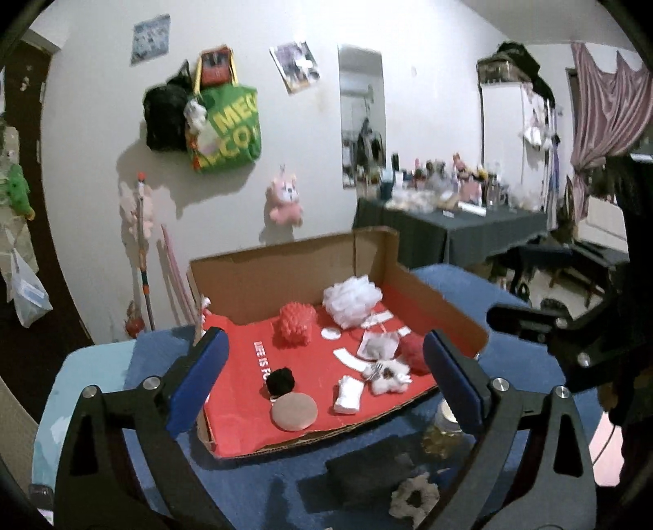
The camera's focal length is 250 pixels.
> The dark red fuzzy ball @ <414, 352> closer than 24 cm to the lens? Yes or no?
no
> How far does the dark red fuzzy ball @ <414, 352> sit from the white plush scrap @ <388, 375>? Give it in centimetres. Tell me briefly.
Straight line: 5.1 cm.
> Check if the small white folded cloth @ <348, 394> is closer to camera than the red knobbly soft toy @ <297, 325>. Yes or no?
yes
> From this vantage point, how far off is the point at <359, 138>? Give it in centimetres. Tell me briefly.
Maybe 127.5 cm.
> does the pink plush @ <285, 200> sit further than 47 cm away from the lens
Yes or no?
yes
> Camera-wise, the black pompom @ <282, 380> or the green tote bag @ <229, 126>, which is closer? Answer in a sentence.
The black pompom is the nearer one.
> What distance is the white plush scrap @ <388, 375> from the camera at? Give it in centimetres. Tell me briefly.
29.6 cm from the camera.
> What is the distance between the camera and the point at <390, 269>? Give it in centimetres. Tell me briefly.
About 47.6 cm from the camera.
